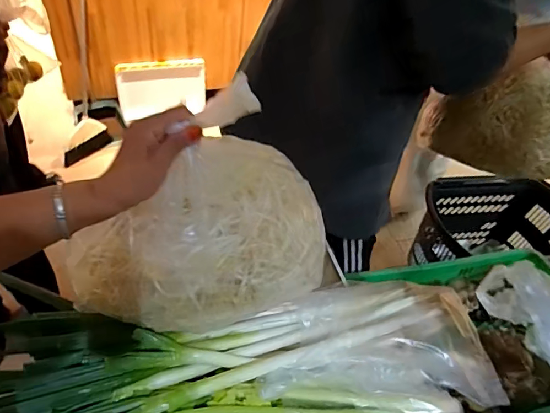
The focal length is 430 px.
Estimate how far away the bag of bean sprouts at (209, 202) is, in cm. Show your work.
Edge pixels: (72, 289), (260, 103)
True size ≈ 28.5 cm
Size in pixels = √((260 − 72)² + (289 − 103)²) = 264 px
Depth = focal length × true size ÷ size in pixels = 430 × 28.5 ÷ 264 = 46.4 cm
